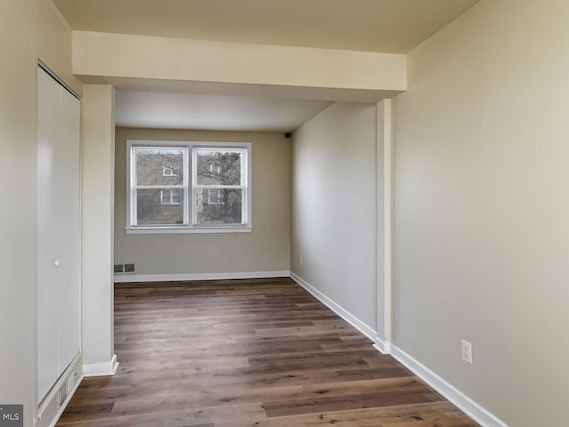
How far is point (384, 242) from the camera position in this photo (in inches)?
126

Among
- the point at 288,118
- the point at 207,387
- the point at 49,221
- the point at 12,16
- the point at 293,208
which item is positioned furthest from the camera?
the point at 293,208

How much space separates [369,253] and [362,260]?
6.9 inches

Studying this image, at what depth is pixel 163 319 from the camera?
13.2ft

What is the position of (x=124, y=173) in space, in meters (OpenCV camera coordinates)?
(-2.55, -0.64, 5.80)

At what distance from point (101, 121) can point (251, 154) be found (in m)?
3.67

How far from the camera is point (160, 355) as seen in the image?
10.1 ft

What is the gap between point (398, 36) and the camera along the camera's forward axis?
2.63 metres

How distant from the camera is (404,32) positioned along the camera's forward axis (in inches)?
101

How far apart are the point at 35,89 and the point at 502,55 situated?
8.08 ft

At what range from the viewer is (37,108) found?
188 cm

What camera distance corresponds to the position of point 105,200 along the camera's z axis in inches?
105

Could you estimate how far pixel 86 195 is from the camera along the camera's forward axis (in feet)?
8.64

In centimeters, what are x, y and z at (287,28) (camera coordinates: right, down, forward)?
(2, -124, 247)

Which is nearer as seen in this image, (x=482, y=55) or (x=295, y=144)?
(x=482, y=55)

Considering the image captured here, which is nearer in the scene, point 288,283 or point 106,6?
point 106,6

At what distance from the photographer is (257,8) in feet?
7.26

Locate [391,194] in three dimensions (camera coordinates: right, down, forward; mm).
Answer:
(901, -160, 3147)

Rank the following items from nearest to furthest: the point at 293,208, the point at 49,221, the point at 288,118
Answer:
1. the point at 49,221
2. the point at 288,118
3. the point at 293,208

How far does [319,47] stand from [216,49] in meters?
0.77

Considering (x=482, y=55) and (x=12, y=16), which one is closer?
(x=12, y=16)

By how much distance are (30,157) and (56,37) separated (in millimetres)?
872

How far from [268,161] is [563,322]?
198 inches
